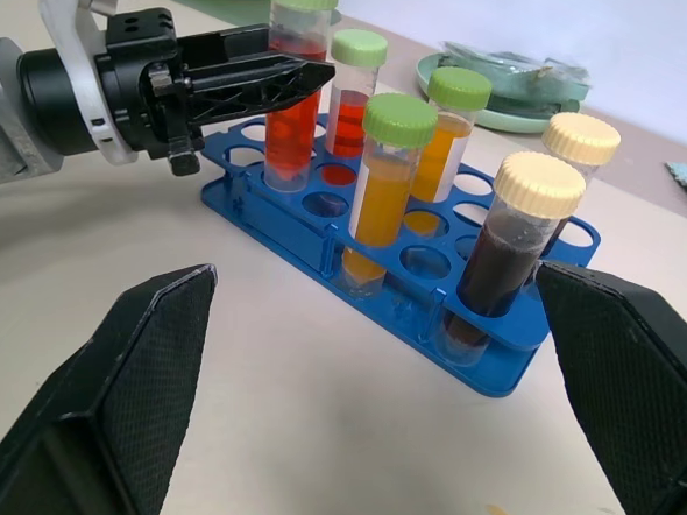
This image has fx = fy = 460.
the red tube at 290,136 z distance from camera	10.5 inches
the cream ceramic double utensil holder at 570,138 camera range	Not in view
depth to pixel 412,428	8.8 inches
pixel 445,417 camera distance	9.1 inches
